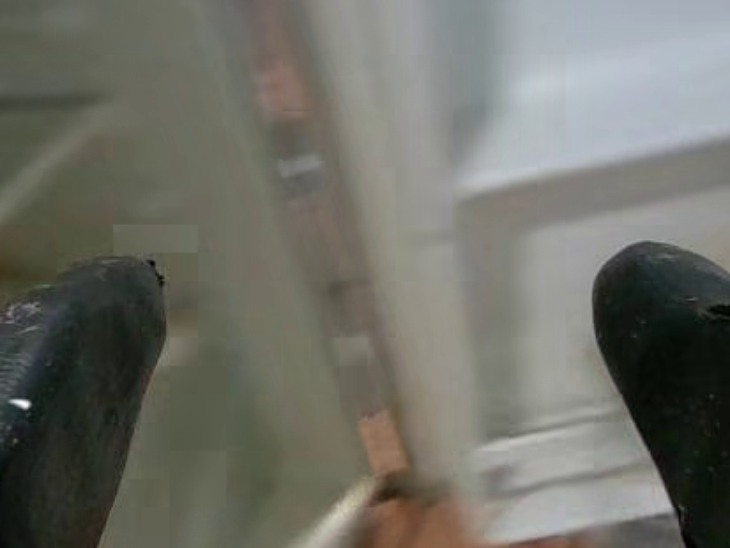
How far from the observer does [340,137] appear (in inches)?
13.91

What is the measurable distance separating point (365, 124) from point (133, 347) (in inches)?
8.92

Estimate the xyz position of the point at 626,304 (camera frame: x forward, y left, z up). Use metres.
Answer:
(0.097, -0.035, -0.004)

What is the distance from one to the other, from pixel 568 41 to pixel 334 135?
127 millimetres

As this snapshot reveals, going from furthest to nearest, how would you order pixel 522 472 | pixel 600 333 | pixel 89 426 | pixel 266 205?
pixel 522 472 > pixel 266 205 > pixel 600 333 > pixel 89 426

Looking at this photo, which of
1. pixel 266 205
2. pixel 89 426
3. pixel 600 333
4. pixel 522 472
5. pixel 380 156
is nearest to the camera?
pixel 89 426

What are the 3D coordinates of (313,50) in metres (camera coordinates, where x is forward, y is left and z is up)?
(0.343, 0.025, 0.109)

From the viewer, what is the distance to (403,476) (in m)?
0.65

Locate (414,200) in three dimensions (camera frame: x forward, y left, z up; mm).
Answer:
(312, -22, 33)

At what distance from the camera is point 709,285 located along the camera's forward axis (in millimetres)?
84

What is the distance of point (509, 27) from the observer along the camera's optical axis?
1.146 feet

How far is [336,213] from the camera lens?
42.1cm

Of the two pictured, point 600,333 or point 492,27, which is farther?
point 492,27

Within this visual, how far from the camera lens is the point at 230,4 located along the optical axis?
0.34m

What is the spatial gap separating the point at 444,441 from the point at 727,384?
15.55 inches

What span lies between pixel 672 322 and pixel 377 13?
0.20 meters

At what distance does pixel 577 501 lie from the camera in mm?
538

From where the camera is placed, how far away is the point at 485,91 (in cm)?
36.3

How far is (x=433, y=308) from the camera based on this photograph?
0.36m

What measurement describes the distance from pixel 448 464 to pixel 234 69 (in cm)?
28.5

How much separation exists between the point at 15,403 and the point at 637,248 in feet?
0.27

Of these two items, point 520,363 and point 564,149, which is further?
point 520,363

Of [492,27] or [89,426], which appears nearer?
[89,426]
